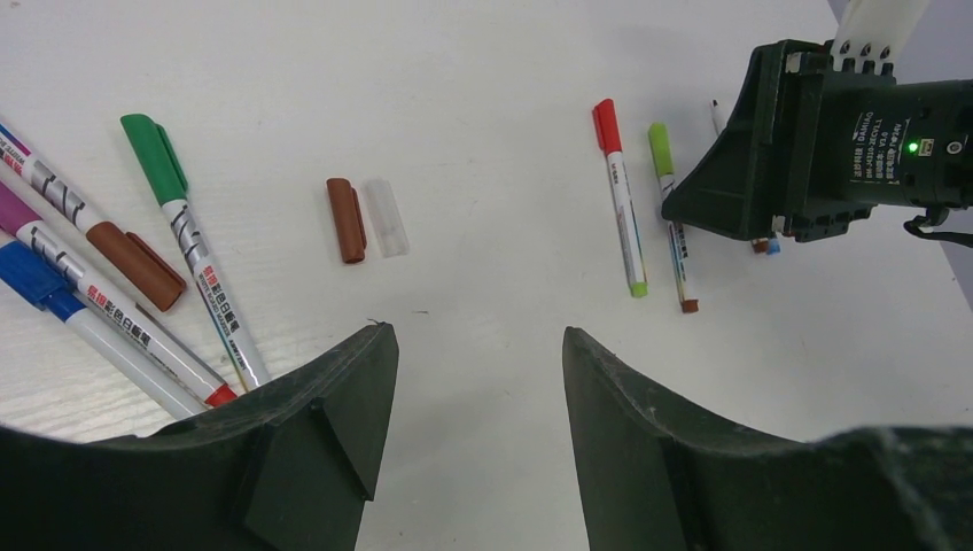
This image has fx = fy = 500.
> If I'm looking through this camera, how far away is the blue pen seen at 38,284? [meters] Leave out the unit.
0.180
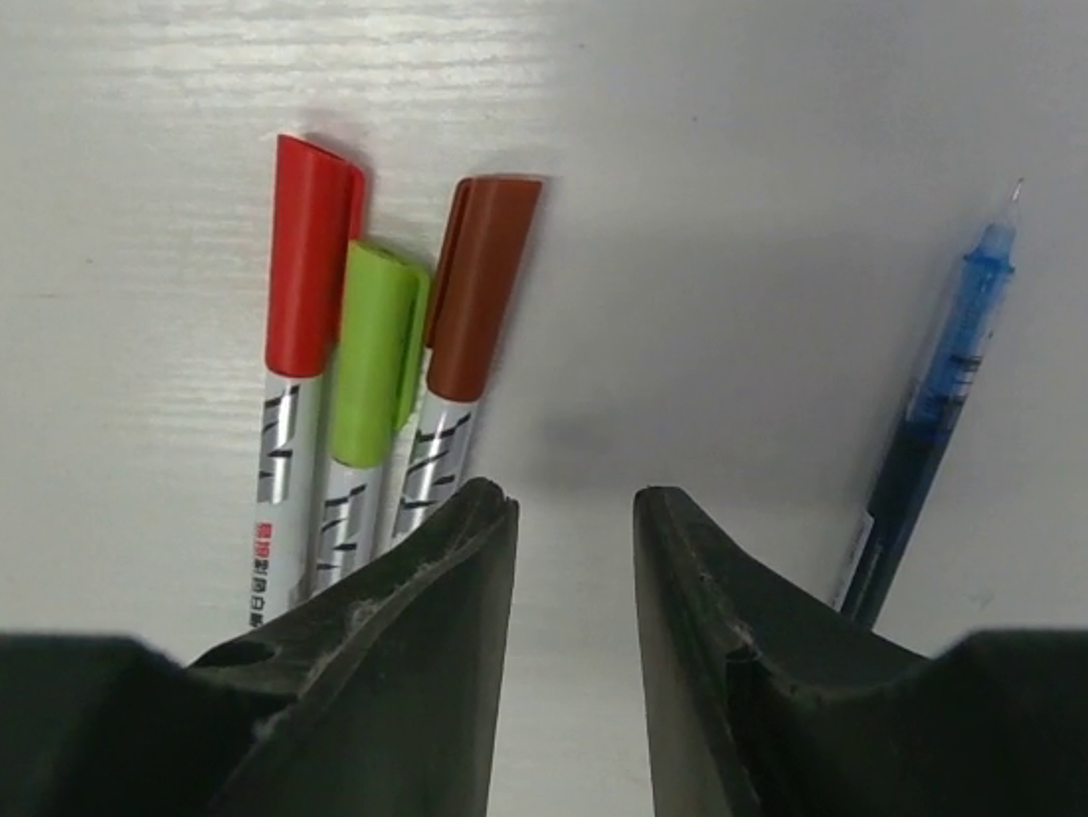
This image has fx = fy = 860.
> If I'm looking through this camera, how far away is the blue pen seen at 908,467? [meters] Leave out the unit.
0.163
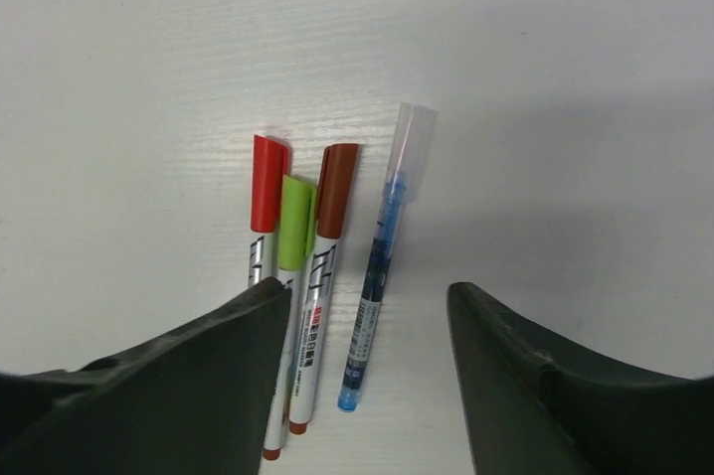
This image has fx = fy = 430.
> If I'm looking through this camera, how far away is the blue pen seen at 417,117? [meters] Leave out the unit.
0.182
